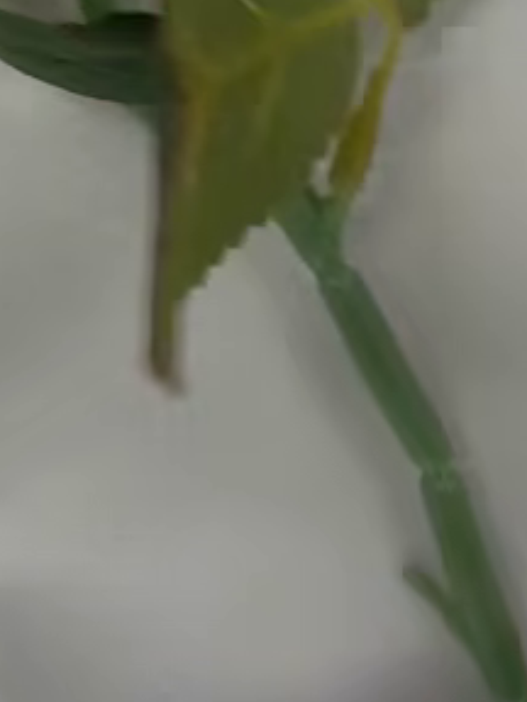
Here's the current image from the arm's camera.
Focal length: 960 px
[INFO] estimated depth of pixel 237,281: 12.3 centimeters.
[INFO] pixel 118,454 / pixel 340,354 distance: 3.2 centimeters.
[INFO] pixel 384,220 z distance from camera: 12.0 centimeters.
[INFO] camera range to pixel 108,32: 10.6 centimeters.
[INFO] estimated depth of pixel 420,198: 12.0 centimeters.
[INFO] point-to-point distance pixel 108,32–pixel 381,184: 3.9 centimeters.
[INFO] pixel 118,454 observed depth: 13.0 centimeters.
